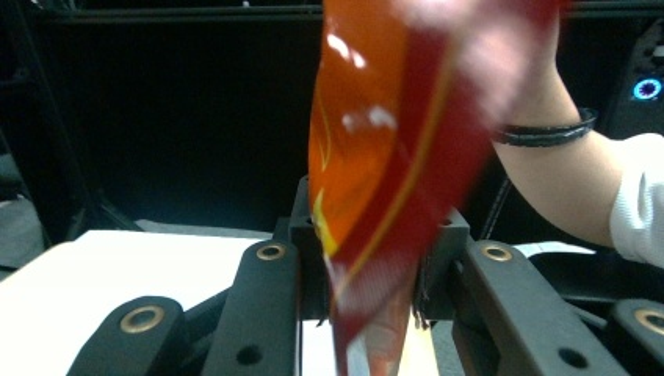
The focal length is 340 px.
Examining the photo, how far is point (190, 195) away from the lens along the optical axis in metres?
1.296

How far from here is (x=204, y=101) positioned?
1.124 m

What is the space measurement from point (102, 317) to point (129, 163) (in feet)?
3.436

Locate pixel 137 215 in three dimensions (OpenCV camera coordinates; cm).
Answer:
(-80.2, 11.0, 139.0)

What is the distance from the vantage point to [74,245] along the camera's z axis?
1.738ft

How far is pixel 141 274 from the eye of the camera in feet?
1.522

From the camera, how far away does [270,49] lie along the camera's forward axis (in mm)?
1015

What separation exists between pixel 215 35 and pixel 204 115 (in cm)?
25.8

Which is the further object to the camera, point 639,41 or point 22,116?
point 22,116

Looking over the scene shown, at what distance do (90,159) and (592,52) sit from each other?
1.706 meters

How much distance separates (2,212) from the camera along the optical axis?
1.947 metres

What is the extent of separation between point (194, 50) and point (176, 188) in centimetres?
51.8

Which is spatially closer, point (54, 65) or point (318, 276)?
point (318, 276)

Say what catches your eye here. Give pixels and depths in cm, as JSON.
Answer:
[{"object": "crinkled foil", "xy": [376, 195], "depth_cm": 7.1}]

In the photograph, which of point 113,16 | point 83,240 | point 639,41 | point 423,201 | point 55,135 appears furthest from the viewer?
point 55,135

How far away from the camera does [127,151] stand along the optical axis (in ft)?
4.129

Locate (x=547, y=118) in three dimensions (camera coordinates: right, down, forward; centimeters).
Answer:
(15.7, -5.1, 24.7)

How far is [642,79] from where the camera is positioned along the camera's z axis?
0.936 m
